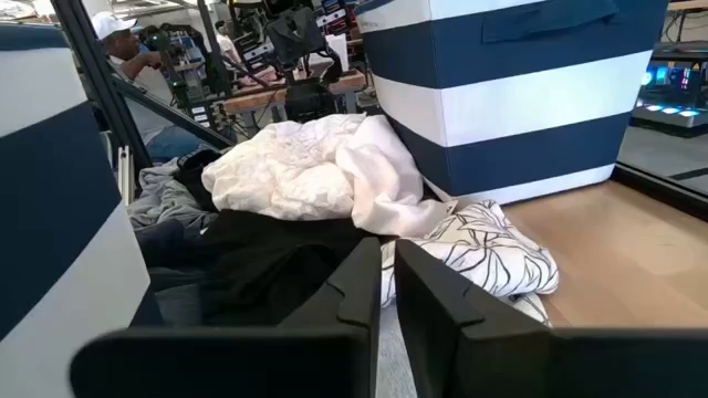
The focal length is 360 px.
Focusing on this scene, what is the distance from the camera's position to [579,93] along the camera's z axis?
0.40 meters

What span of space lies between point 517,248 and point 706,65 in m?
3.54

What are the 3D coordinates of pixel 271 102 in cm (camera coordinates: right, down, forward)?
(-46.5, -54.8, 202.3)

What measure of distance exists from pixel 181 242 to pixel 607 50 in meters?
0.53

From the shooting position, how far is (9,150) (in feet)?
0.50

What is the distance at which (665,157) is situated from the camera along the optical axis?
249.9 cm

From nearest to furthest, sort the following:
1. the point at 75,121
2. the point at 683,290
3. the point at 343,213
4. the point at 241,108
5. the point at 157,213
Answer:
the point at 75,121, the point at 683,290, the point at 343,213, the point at 157,213, the point at 241,108

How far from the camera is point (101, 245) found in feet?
0.72

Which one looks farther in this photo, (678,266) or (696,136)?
(696,136)

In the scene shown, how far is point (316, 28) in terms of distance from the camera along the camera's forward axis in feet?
1.78

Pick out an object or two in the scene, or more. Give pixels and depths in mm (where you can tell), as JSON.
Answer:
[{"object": "person", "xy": [116, 44]}, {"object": "white garment", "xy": [299, 166], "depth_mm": 531}]

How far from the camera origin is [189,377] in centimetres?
3.5

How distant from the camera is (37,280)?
15.8 cm

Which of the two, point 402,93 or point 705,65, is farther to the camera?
point 705,65

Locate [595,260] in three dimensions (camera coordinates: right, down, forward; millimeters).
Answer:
(232, 59, 340)

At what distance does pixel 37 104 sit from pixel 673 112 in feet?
12.72

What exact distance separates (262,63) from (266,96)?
5.125ft

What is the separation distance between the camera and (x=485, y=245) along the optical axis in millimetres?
296
